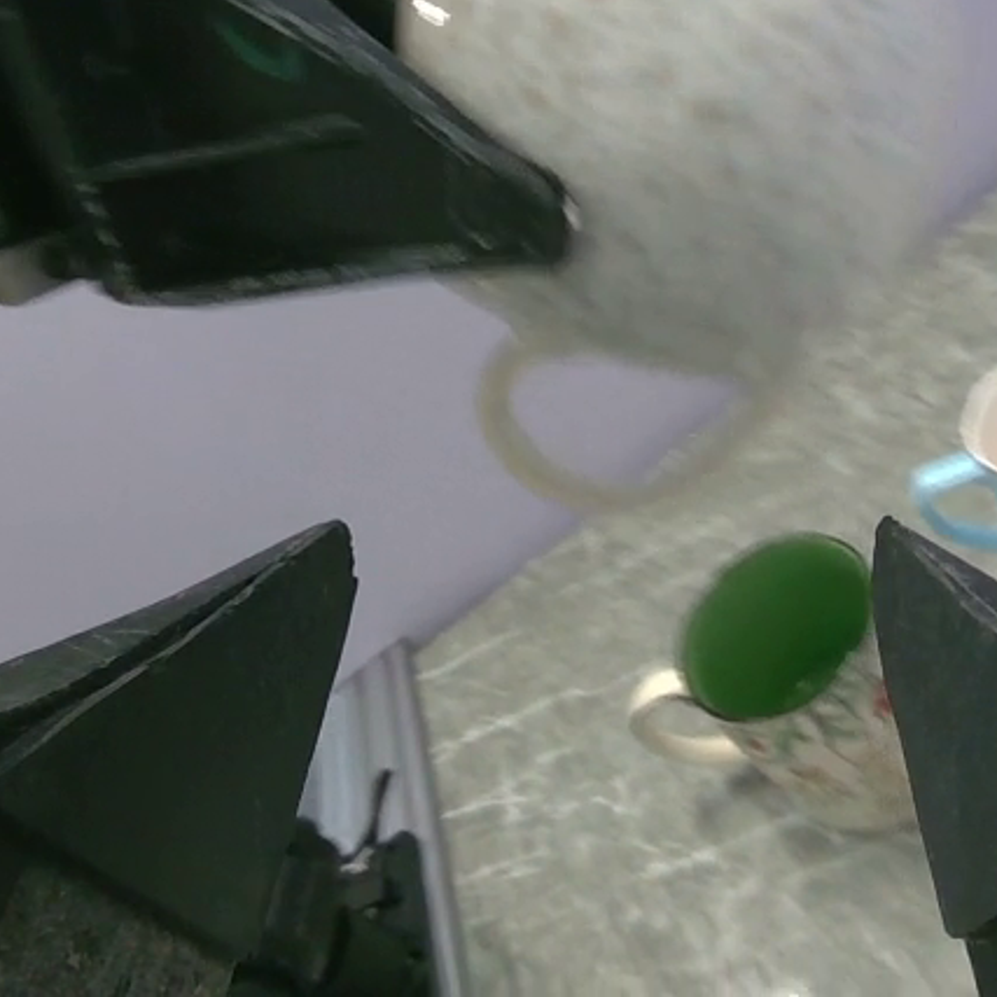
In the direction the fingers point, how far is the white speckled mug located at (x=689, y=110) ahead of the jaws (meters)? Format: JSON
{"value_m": 0.039}
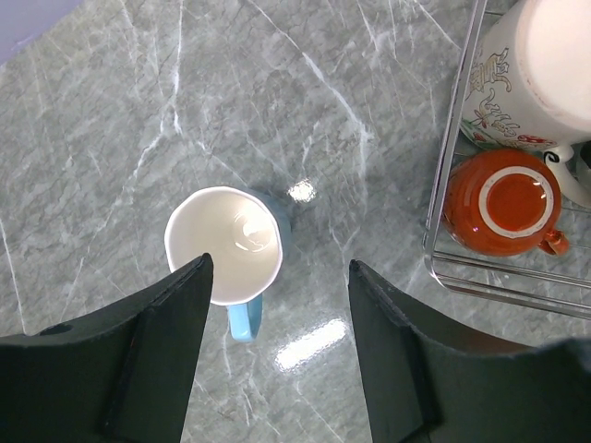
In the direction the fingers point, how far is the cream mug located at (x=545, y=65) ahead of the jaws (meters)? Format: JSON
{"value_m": 0.112}
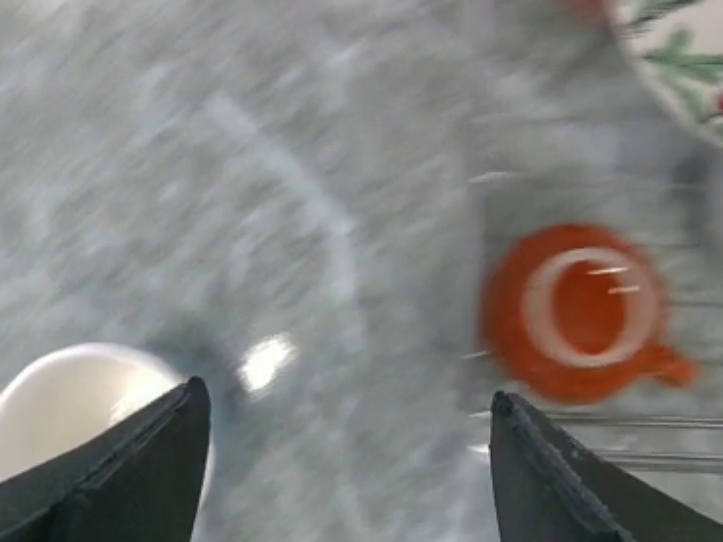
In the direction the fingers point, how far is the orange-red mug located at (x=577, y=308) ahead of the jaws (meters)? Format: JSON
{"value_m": 0.127}
